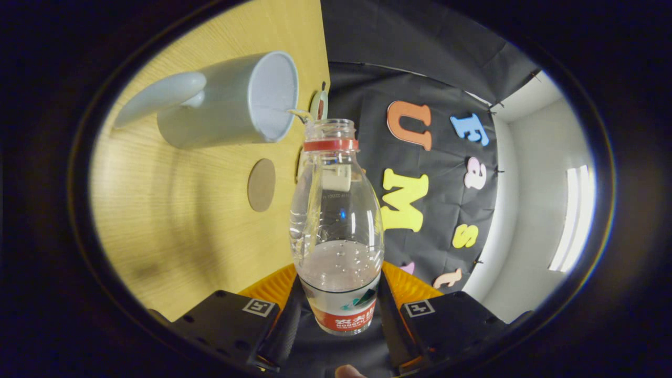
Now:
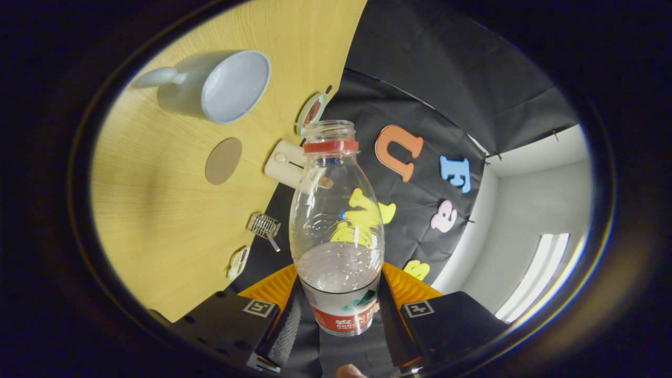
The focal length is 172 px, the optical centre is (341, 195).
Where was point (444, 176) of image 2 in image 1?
[461, 135]
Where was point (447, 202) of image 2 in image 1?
[473, 159]
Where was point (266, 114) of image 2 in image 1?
hidden
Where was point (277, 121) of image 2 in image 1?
[293, 129]
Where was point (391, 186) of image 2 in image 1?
[416, 158]
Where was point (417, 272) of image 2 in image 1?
[468, 236]
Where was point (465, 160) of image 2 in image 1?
[473, 115]
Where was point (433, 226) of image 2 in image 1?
[468, 185]
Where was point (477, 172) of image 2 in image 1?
[488, 124]
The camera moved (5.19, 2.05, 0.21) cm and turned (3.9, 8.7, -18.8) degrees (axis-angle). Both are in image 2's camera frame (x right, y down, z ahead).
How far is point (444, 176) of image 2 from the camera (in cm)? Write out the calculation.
Match in image 1: (461, 135)
Lens distortion: too large to triangulate
Depth ~ 104.7 cm
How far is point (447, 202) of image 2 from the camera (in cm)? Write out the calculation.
Match in image 1: (473, 159)
Lens distortion: too large to triangulate
Depth ~ 107.2 cm
